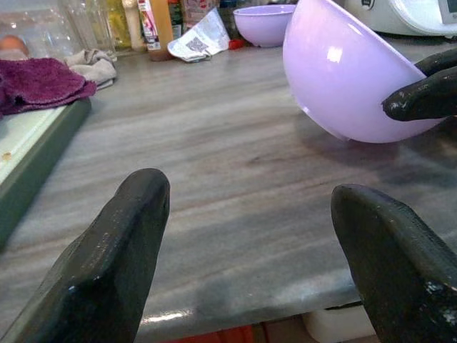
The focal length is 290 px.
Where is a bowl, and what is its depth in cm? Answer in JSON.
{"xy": [341, 69], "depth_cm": 17.1}
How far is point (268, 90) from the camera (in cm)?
37.3
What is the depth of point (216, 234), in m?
0.18
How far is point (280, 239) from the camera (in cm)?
17.1
